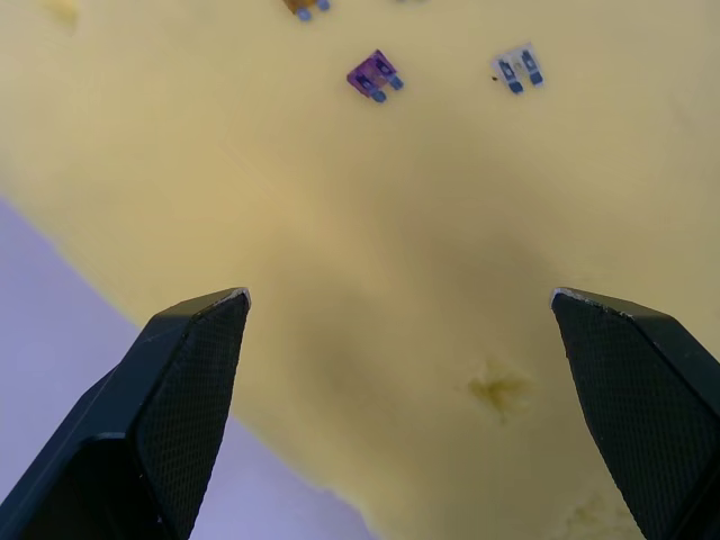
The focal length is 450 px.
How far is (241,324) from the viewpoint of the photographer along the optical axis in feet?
0.32

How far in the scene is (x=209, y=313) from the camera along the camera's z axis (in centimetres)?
7.9

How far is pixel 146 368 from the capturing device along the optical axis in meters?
0.06

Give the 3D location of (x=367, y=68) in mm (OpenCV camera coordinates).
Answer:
(7, -81, 188)

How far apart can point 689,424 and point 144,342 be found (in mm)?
80

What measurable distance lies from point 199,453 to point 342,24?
18.2cm

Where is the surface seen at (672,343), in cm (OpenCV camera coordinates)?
(5.0, 1.3, 6.8)

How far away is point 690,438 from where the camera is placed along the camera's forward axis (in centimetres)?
6.0

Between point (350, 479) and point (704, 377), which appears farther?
point (350, 479)

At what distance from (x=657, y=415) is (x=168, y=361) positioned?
74 mm

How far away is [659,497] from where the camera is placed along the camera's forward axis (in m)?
0.07

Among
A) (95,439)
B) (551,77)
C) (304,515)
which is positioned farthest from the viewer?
(551,77)

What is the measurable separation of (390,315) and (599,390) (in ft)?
0.24

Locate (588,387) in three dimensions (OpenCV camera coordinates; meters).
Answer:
(0.047, 0.025, 0.087)

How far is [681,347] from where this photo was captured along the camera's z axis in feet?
0.22

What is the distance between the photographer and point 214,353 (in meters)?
0.08

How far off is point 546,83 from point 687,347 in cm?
14.7

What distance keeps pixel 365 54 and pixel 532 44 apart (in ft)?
0.23

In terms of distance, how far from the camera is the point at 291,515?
0.450 ft

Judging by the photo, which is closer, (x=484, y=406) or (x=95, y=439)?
(x=95, y=439)

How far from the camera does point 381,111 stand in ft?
0.60

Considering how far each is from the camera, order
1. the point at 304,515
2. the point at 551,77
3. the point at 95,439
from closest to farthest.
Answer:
the point at 95,439 → the point at 304,515 → the point at 551,77

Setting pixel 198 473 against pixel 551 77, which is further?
pixel 551 77
